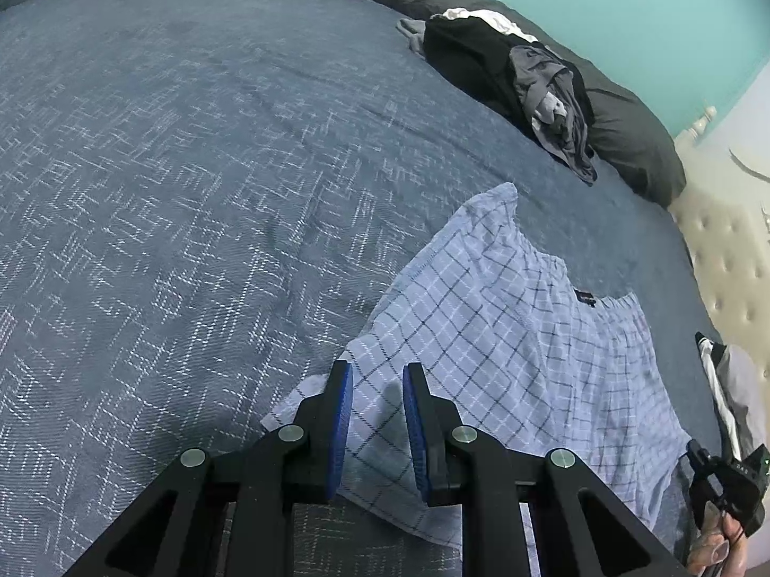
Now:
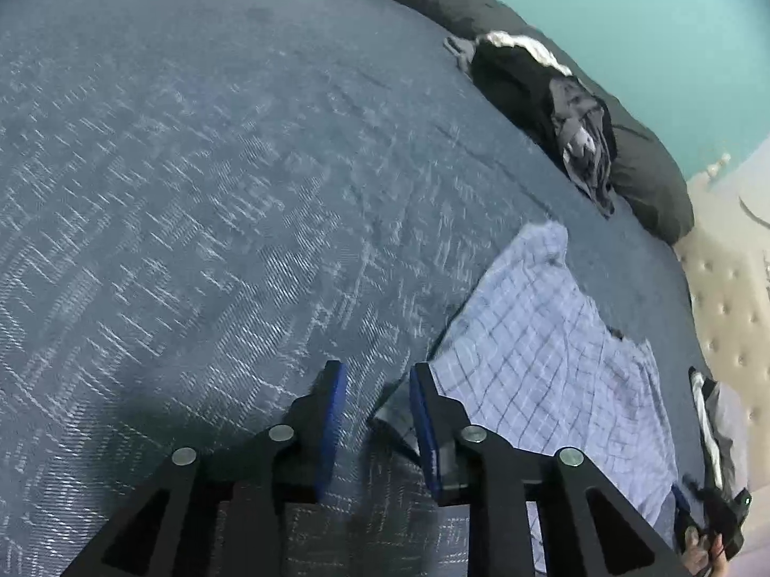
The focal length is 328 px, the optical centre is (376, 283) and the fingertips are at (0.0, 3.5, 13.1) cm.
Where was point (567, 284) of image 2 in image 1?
[522, 251]
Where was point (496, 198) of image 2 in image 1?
[438, 175]
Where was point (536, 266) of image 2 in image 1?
[480, 238]
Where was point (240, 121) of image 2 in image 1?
[138, 144]
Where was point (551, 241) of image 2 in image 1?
[497, 207]
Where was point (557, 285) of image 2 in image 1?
[510, 255]
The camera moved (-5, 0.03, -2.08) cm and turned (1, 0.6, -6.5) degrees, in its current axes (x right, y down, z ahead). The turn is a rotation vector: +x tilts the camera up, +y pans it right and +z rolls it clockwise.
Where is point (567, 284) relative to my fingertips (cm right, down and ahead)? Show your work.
In image 1: (522, 251)
Lens distortion: too large to triangulate
Depth ≈ 24.4 cm
Right of the camera ≈ 16.2 cm
Down from the camera ≈ 0.0 cm
From the fingertips = (right, down, depth) − fingertips = (16.2, 0.0, 24.4) − (0.0, 3.5, 13.1) = (16.2, -3.5, 11.3) cm
Would closing now pinch that exact spot? no
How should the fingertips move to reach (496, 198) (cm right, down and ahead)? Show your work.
In image 1: (438, 175)
Lens distortion: too large to triangulate
Depth ≈ 26.8 cm
Right of the camera ≈ 10.5 cm
Down from the camera ≈ -7.5 cm
From the fingertips = (right, down, depth) − fingertips = (10.5, -7.5, 26.8) − (0.0, 3.5, 13.1) = (10.5, -11.0, 13.7) cm
Would closing now pinch that exact spot? no
